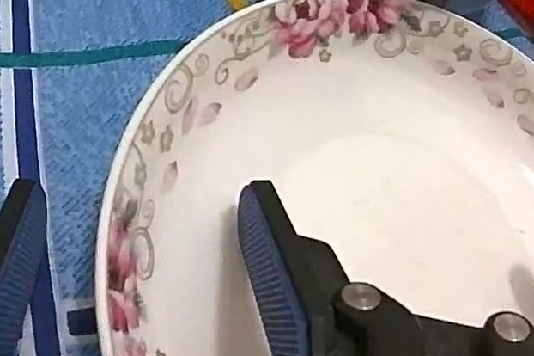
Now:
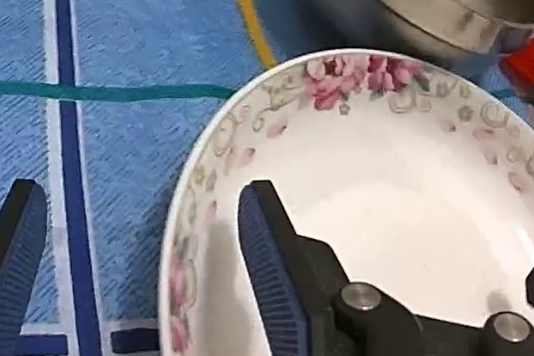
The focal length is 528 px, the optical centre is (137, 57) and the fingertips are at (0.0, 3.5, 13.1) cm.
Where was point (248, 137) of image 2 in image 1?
[211, 91]
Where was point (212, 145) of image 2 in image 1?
[164, 99]
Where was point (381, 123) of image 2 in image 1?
[367, 69]
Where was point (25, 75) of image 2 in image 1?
out of view
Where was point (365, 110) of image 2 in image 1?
[347, 55]
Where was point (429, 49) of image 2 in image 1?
out of view
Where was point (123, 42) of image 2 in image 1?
[82, 5]
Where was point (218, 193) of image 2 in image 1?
[177, 153]
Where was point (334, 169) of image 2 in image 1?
[314, 123]
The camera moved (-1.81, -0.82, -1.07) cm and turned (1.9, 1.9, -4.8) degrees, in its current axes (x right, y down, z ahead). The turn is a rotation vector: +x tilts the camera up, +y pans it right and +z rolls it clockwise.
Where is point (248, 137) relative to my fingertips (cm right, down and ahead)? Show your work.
In image 1: (211, 91)
Lens distortion: small
With the camera's turn undone = (211, 91) rotated by (-1.9, -1.9, 4.8) degrees = (190, 114)
Parallax in x = 190 − 248 = -58 px
Pixels from centre = 190 − 137 = 53 px
Depth = (focal length × move right − pixels from centre × move ahead) / parallax = (528 × (-1.81) − 53 × (-1.07)) / (-58) = (-955.68 − (-56.71)) / (-58) = -898.97 / (-58) = 15.5 cm
Right of the camera = (x − centre x) × depth / focal length = (248 − 137) × 15.5 / 528 = 3.3 cm
Down from the camera = (y − centre y) × depth / focal length = (137 − 57) × 15.5 / 528 = 2.3 cm
Offset = (right, down, depth) − fingertips = (3.3, 2.3, 15.5) − (0.0, 3.5, 13.1) = (3.3, -1.2, 2.4) cm
Is that point where the fingertips would close? no
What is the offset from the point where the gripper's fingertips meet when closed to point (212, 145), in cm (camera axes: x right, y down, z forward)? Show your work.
In image 1: (164, 99)
Lens distortion: small
With the camera's turn undone = (164, 99) rotated by (-1.9, -1.9, 4.8) degrees = (142, 118)
Parallax in x = 142 − 212 = -70 px
Pixels from centre = 142 − 137 = 5 px
Depth = (focal length × move right − pixels from centre × move ahead) / parallax = (528 × (-1.81) − 5 × (-1.07)) / (-70) = (-955.68 − (-5.35)) / (-70) = -950.33 / (-70) = 13.6 cm
Right of the camera = (x − centre x) × depth / focal length = (212 − 137) × 13.6 / 528 = 1.9 cm
Down from the camera = (y − centre y) × depth / focal length = (145 − 57) × 13.6 / 528 = 2.3 cm
Offset = (right, down, depth) − fingertips = (1.9, 2.3, 13.6) − (0.0, 3.5, 13.1) = (1.9, -1.2, 0.5) cm
Is that point where the fingertips would close? maybe
